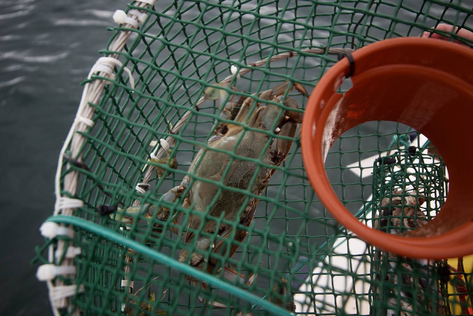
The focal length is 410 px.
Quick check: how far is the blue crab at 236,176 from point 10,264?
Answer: 28.7 cm
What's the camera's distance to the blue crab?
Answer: 30.8 cm
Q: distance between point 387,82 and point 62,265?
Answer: 18.9 cm
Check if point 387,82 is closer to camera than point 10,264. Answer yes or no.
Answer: Yes
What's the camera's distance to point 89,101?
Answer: 21.9 cm
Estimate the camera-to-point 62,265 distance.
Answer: 20.1 cm
